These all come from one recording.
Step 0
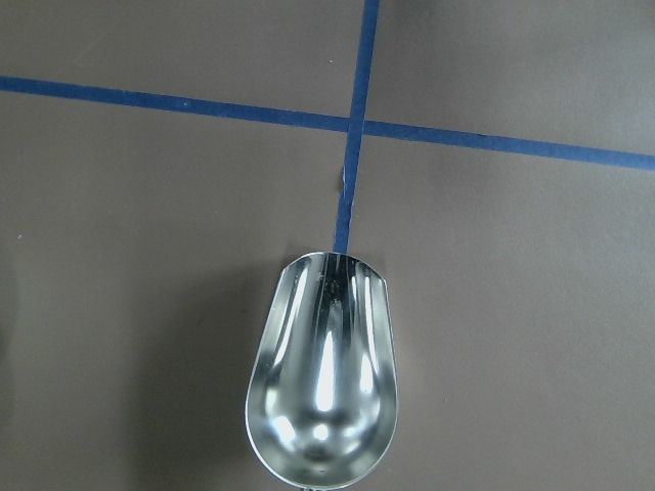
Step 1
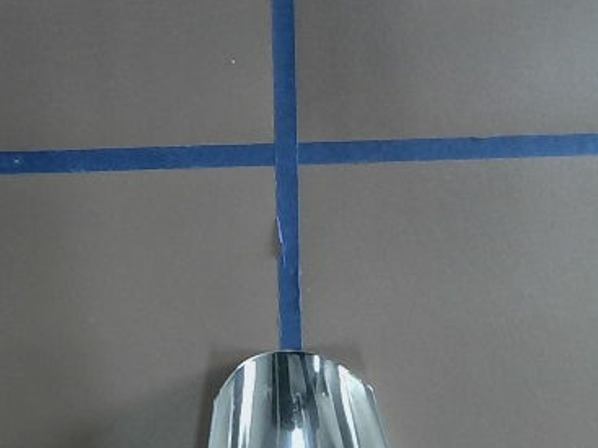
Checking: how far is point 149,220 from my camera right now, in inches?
approximately 13.1 inches
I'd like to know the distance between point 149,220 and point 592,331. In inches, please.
approximately 8.4 inches
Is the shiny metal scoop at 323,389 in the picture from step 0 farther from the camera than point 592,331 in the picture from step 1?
no
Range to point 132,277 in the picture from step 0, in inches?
approximately 13.2 inches
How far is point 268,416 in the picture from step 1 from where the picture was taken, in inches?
approximately 13.0 inches
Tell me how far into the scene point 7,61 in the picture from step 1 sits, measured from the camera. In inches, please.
approximately 12.6 inches
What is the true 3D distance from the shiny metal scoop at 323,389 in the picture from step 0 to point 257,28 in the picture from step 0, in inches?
approximately 9.8 inches
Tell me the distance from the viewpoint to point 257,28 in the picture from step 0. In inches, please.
approximately 12.8 inches
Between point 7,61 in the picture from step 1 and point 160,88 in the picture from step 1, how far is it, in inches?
approximately 2.6 inches
